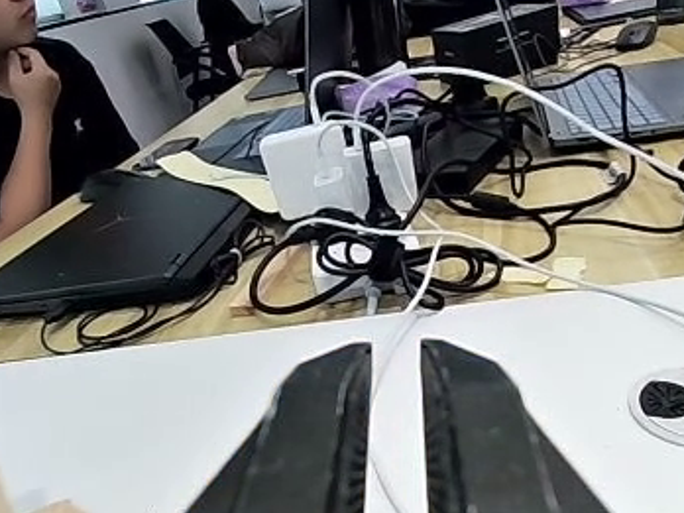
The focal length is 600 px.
The camera depth at the surface at [315, 38] is 907 mm.
Of the surface at [663, 28] and the surface at [669, 472], the one nearer the lens is the surface at [669, 472].
From the viewpoint of this photo, the surface at [313, 407] is 75 mm away.
The estimated depth of the surface at [506, 341] from the camera is 371 mm.
Looking through the camera, the surface at [101, 368] is about 464 mm away.
The surface at [663, 28] and the surface at [101, 368] sit about 1223 mm from each other.
In camera coordinates, the surface at [506, 415] has a depth of 71 mm.
The distance separating the surface at [506, 341] and the surface at [669, 472] is roughly 134 mm.
